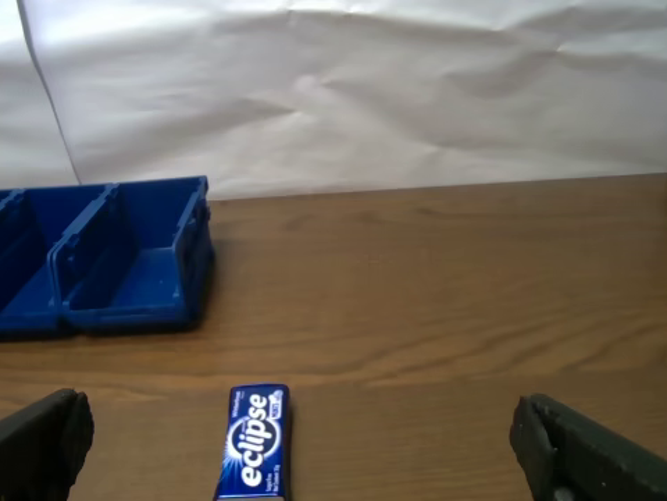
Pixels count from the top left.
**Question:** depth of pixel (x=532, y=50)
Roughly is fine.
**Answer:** Around 54 cm

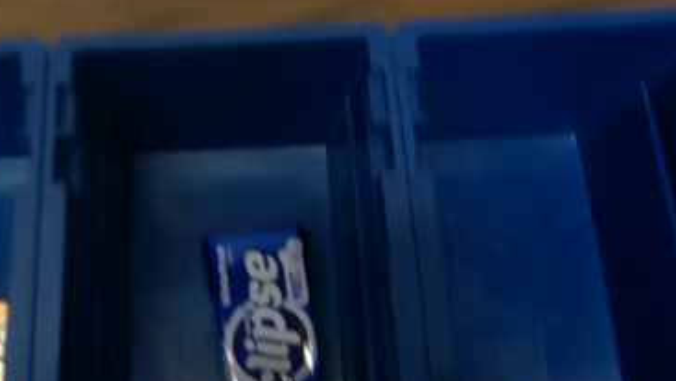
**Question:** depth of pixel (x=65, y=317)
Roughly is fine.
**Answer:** Around 14 cm

